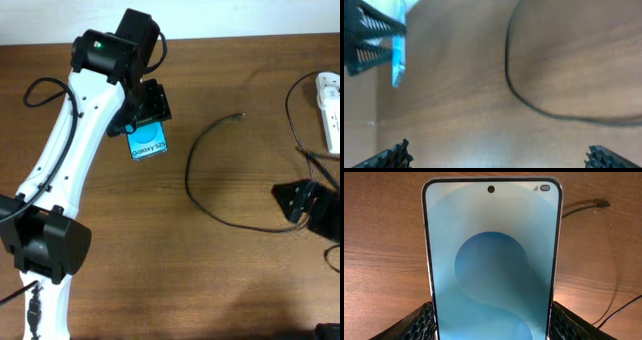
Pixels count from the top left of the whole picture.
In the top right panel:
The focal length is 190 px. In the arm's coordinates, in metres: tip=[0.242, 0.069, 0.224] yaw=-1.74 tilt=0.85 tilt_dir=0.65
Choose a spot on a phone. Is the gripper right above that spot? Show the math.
Phone: pixel (397, 38)
Going straight down, the gripper lands at: (600, 124)
Gap right in the image ≈ -0.235 m
Gap up in the image ≈ 0.128 m
Image right, in the arm's axes = (cos(yaw), sin(yaw)) = (cos(-1.74), sin(-1.74)) = (-0.168, -0.986)
Image up, in the arm's axes = (-sin(yaw), cos(yaw)) = (0.986, -0.168)
Move = gap right × image right + gap up × image up = -0.235 × (-0.168, -0.986) + 0.128 × (0.986, -0.168) = (0.166, 0.210) m
New position = tip + move = (0.242, 0.069) + (0.166, 0.210) = (0.408, 0.279) m
Distance to move = √(0.166² + 0.210²) = 0.268 m
Lined up (within 0.02 m)? 0.268 ≥ 0.02, so no
